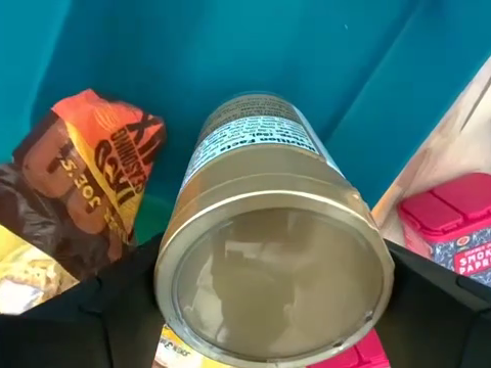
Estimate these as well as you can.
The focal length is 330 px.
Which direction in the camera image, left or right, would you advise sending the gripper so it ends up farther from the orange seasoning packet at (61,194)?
Right.

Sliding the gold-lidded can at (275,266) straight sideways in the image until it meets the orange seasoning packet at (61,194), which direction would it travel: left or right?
Left.

